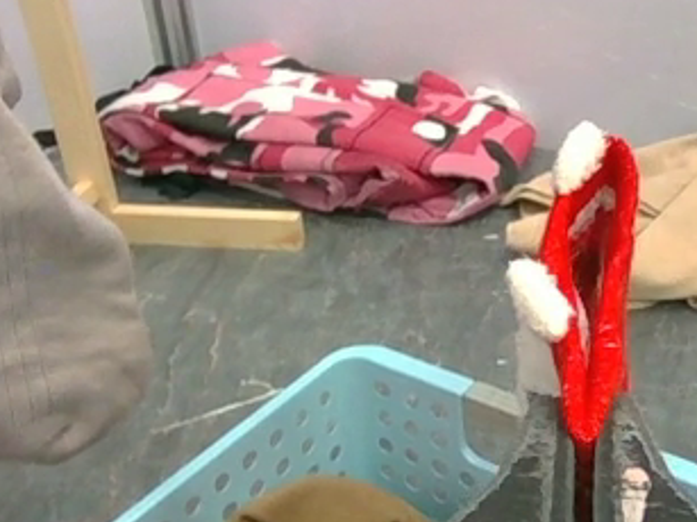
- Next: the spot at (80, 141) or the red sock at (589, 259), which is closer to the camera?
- The red sock at (589, 259)
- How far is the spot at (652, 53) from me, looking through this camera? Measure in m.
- Roughly 0.761 metres
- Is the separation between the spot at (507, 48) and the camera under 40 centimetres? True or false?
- False
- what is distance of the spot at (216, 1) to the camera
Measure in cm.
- Roughly 95.4 centimetres
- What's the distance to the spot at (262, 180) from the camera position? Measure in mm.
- Roughly 744 millimetres
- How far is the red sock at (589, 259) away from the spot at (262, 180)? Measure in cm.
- Roughly 60.8 centimetres
